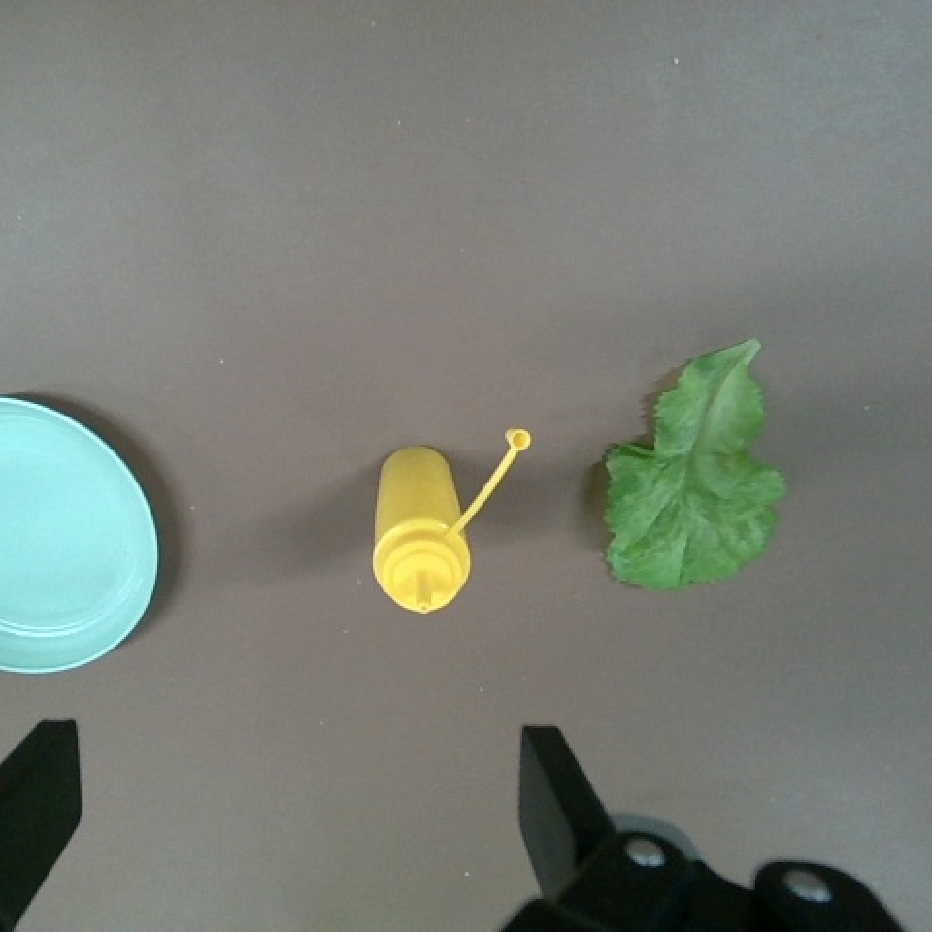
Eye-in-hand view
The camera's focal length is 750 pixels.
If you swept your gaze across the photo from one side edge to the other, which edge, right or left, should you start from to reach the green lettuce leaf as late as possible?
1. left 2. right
1
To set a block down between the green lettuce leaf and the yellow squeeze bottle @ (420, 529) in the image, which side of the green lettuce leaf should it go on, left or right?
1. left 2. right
1
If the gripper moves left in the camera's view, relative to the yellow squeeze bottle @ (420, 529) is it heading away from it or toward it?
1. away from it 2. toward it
1
